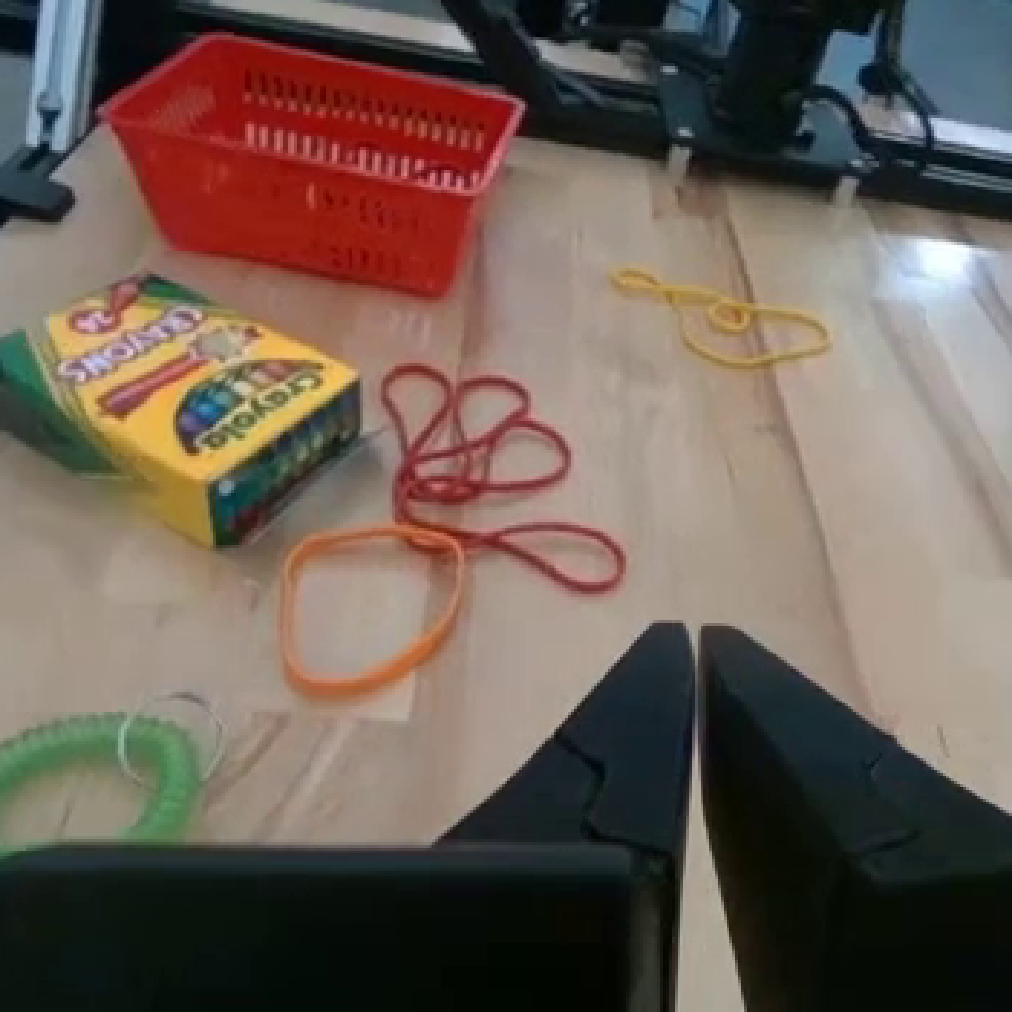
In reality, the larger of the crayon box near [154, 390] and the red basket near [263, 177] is the red basket.
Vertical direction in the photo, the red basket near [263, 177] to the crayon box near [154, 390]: down.
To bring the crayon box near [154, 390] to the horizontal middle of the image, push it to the right.
